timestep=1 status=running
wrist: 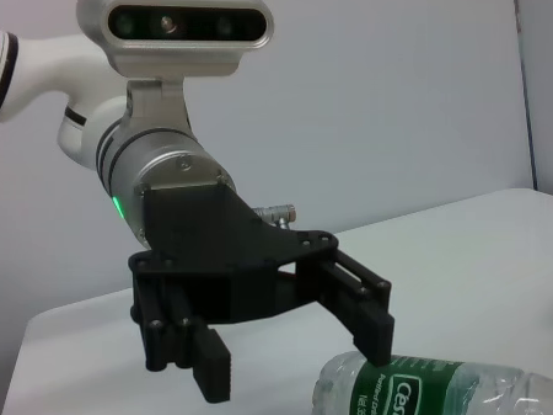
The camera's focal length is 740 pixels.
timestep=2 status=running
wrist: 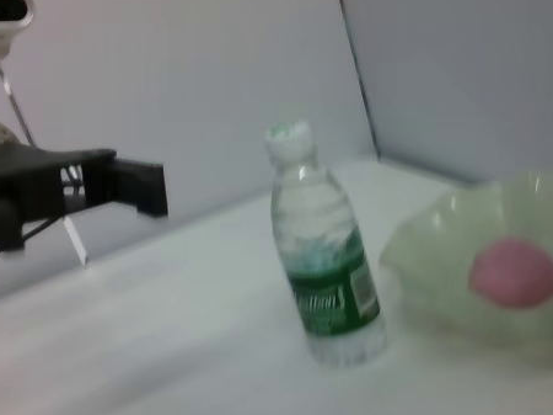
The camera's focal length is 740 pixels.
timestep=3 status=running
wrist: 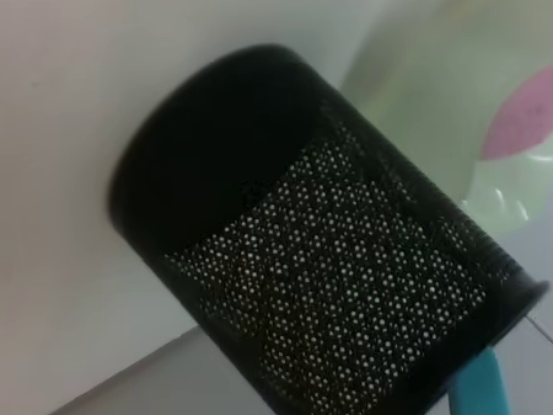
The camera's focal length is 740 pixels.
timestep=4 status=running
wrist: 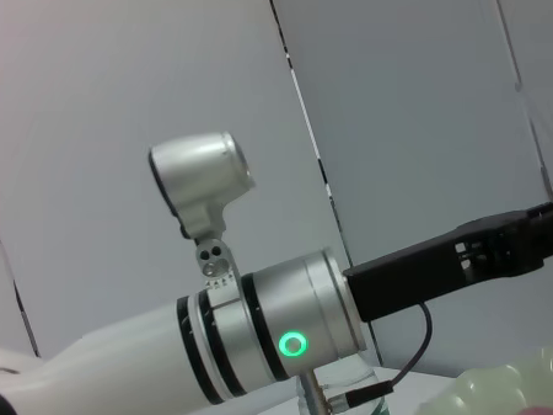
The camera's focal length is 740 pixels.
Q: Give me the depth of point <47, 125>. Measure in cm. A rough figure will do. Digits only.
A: 86
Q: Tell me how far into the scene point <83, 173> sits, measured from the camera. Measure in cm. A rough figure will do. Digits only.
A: 87
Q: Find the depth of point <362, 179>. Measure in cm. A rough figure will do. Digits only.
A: 90
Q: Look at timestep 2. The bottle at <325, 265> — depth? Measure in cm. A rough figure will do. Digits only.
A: 50
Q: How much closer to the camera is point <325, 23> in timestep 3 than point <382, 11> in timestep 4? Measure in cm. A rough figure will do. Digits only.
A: 54
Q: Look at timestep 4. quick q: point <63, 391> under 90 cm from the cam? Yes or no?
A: yes
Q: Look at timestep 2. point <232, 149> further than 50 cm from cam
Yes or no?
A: yes
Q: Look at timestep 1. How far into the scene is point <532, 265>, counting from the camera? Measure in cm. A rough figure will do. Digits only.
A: 66
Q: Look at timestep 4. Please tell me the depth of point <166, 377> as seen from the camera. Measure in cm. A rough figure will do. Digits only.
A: 38
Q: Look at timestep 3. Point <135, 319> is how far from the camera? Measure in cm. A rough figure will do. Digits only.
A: 30
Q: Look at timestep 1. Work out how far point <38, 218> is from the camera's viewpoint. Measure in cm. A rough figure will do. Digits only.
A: 82
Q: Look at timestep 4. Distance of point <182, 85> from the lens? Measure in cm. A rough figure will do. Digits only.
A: 92
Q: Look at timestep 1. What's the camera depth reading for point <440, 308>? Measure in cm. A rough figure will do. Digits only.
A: 61
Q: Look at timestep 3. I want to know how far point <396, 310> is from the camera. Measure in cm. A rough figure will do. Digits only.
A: 18
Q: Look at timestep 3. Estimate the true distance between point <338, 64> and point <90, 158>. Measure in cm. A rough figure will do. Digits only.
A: 10
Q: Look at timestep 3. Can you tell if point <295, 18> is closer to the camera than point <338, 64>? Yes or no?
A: yes
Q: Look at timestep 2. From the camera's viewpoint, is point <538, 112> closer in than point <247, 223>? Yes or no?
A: yes
